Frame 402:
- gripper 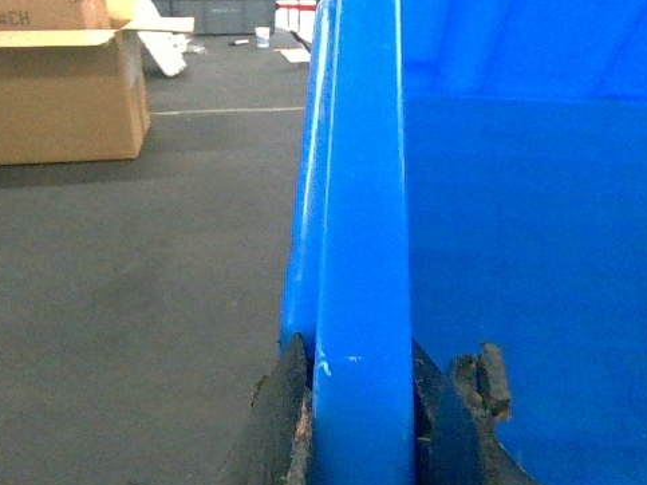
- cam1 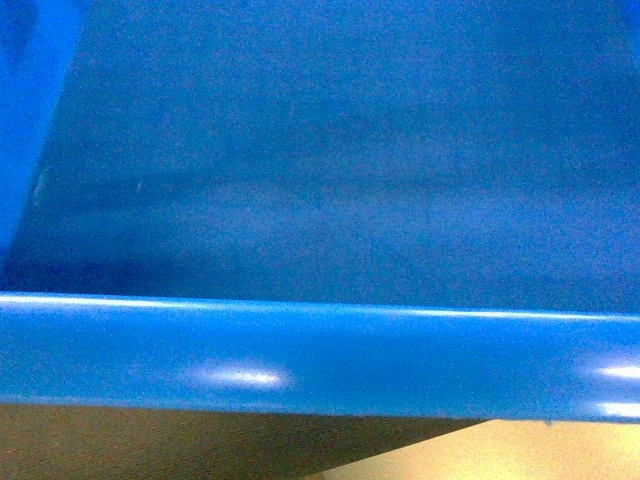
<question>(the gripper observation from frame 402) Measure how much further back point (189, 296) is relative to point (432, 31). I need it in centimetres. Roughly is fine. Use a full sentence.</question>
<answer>Along the optical axis, point (189, 296) is offset behind point (432, 31) by 39 cm.</answer>
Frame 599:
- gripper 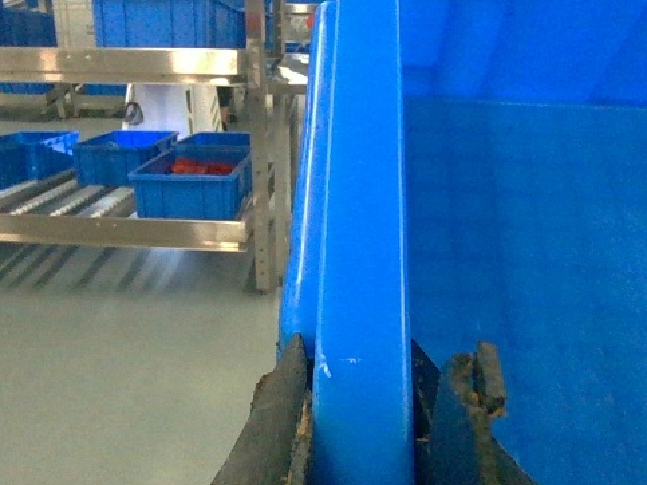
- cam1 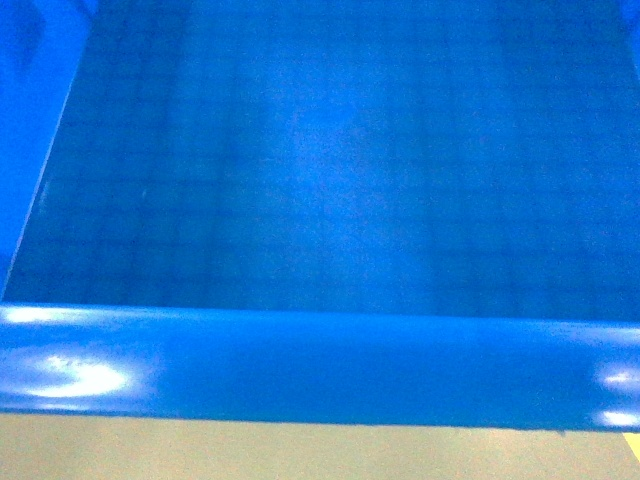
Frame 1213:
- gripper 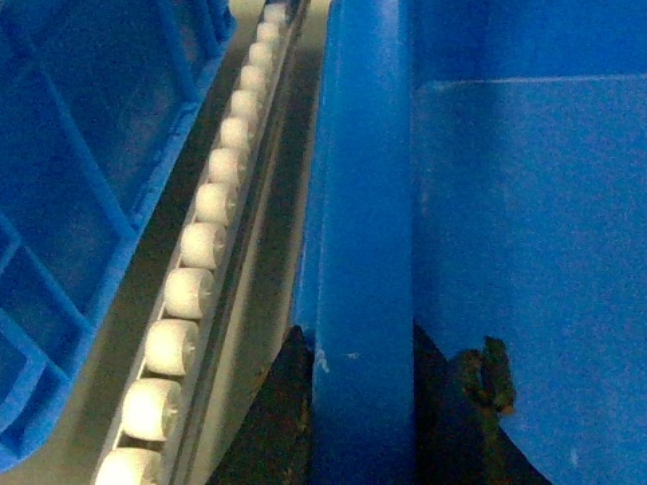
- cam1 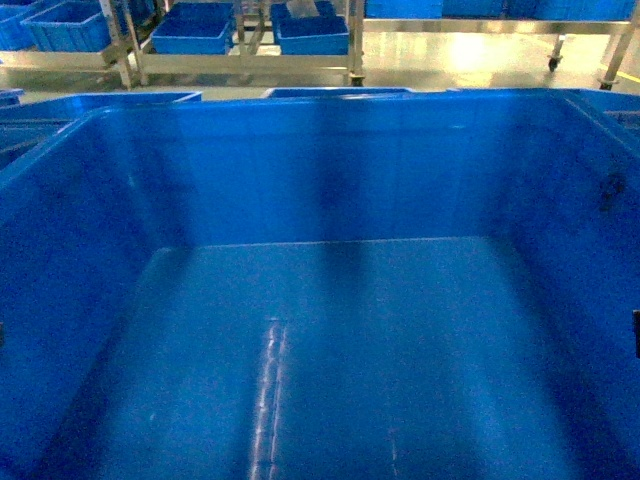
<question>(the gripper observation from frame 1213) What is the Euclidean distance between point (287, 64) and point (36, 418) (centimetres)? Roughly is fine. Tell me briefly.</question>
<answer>The straight-line distance between point (287, 64) and point (36, 418) is 37 cm.</answer>
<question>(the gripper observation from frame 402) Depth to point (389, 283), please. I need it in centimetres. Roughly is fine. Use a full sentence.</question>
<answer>From the look of it, point (389, 283) is 9 cm from the camera.</answer>
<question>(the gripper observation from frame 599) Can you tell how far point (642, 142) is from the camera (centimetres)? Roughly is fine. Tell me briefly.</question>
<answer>Measured from the camera, point (642, 142) is 31 cm away.</answer>
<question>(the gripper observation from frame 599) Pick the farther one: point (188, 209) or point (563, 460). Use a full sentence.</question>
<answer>Between point (188, 209) and point (563, 460), the one lying at greater depth is point (188, 209).</answer>
